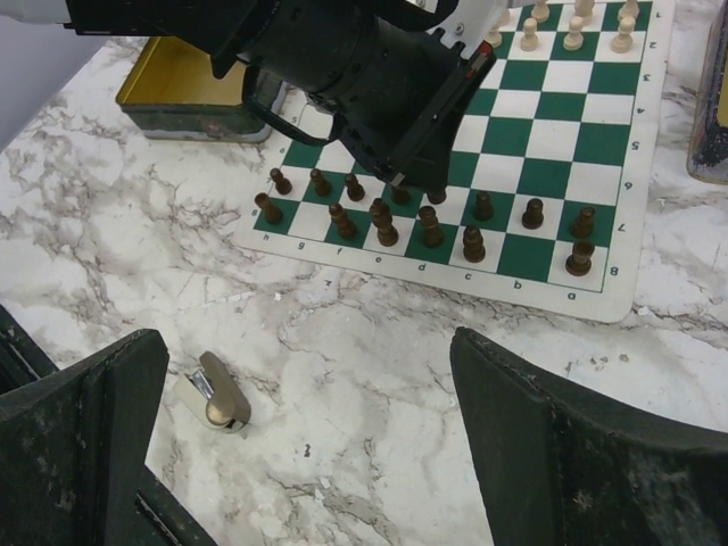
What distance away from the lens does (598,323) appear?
360 millimetres

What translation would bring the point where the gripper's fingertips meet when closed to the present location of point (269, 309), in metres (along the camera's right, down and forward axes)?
(-0.065, 0.012, 0.275)

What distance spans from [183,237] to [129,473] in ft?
1.291

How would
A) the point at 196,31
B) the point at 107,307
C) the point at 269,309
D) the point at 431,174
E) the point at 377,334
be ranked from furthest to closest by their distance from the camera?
the point at 107,307, the point at 269,309, the point at 377,334, the point at 431,174, the point at 196,31

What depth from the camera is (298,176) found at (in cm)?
47.7

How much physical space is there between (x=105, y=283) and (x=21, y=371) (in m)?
0.119

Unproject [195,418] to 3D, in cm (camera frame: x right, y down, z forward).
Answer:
(-14.0, 12.0, 39.7)

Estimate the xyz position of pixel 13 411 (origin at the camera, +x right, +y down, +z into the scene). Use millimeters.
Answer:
(-61, 24, 80)

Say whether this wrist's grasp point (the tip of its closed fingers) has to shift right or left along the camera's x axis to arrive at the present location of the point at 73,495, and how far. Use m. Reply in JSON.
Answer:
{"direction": "left", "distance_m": 0.039}

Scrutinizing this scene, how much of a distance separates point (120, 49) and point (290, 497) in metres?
0.621

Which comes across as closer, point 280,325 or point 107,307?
point 280,325

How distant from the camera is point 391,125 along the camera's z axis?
0.302m

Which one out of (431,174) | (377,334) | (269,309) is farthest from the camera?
(269,309)

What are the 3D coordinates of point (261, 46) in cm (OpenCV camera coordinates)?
(-4.8, -10.6, 22.8)

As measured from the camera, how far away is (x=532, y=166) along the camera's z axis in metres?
0.423

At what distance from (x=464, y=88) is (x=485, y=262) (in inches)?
5.73

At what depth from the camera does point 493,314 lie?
0.380 m

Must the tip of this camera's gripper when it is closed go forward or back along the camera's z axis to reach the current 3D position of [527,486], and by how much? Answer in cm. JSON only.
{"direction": "back", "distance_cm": 5.1}

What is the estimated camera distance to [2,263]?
52.7 cm

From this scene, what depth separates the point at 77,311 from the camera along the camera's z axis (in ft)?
1.549

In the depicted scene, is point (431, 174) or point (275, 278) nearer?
point (431, 174)

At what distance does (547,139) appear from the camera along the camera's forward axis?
0.431m

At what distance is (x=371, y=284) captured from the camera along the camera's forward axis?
0.412 m

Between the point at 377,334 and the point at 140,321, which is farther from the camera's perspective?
the point at 140,321

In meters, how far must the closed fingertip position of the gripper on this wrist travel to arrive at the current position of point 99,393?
0.061

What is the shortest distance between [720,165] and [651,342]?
13.8cm
